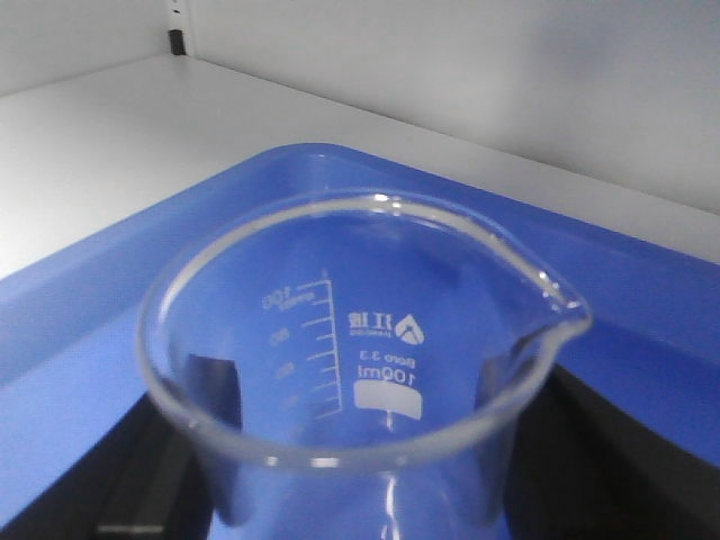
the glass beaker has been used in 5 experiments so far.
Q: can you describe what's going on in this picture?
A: a clear glass beaker with white markings is held between dark gripper fingers. behind it there's a blue surface with raised edges, and pale surfaces fill the background.
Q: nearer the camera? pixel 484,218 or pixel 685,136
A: Pixel 484,218.
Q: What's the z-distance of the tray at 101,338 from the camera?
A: 8.9 inches.
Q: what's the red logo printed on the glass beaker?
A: the logo on the beaker is white, not red, and it looks like a little droplet or flame shape next to some characters.
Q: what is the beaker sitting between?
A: it's between two dark gripper fingers, one on each side.
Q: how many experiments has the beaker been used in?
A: the beaker has been used in 5 experiments.
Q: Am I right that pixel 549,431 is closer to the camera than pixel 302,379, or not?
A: Yes.
